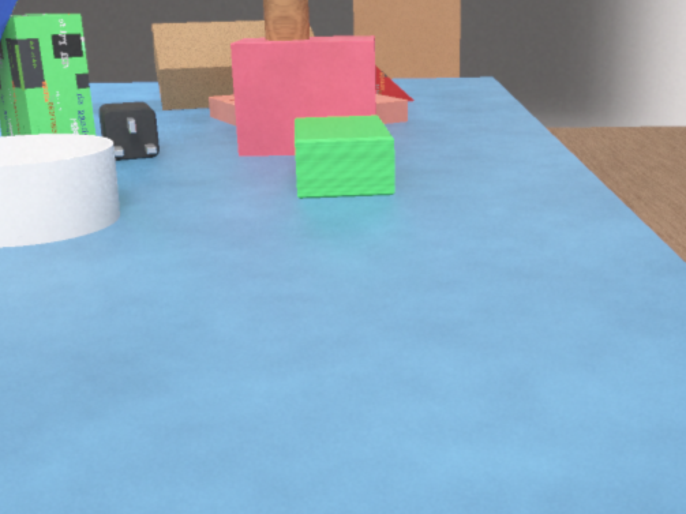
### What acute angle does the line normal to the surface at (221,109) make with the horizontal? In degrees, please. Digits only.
1

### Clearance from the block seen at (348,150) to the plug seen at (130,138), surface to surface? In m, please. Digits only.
0.104

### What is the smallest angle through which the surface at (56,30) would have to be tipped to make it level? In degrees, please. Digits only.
90

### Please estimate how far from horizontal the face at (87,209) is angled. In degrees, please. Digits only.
88

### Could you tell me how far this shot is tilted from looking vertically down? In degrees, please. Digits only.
73

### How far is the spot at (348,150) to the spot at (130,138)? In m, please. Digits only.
0.202

